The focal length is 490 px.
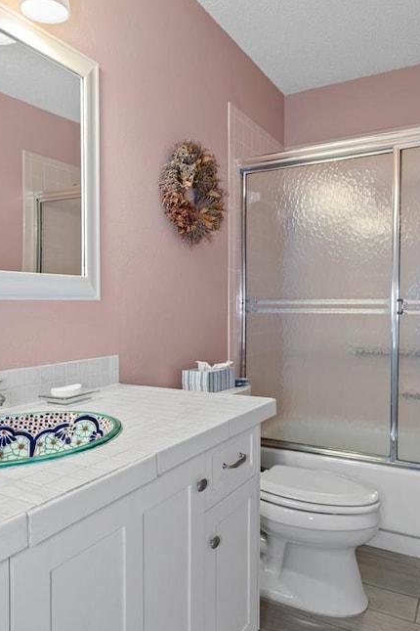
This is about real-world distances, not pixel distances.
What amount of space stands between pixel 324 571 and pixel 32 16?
6.64ft

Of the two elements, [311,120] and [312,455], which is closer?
[312,455]

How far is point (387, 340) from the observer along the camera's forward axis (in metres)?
2.35

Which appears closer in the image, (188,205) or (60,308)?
(60,308)

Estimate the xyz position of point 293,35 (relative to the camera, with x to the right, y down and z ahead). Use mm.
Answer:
(434, -1462, 2525)

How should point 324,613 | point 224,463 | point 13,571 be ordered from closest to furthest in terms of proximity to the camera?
point 13,571 < point 224,463 < point 324,613

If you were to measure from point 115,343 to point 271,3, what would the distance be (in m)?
1.75

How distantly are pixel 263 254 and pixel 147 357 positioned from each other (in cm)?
106

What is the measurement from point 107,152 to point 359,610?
72.2 inches

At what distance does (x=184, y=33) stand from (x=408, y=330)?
1662 mm

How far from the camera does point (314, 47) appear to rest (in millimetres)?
2655

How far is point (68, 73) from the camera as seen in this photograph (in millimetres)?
1475

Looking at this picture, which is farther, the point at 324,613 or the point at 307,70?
the point at 307,70

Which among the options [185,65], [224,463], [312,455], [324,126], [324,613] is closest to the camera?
[224,463]

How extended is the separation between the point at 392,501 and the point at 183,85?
2.06 meters

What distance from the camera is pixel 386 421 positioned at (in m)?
2.35

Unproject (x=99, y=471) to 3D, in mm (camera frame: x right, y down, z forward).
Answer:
(-192, 266, 847)

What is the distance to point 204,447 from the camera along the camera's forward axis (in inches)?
44.7

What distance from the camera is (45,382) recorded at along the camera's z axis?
1.40 m

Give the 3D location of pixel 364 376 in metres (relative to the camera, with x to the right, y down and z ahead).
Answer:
(0.74, 0.29, 2.41)

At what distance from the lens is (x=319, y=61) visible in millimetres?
2809

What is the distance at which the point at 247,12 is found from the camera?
2301mm

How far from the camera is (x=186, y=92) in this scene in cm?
211
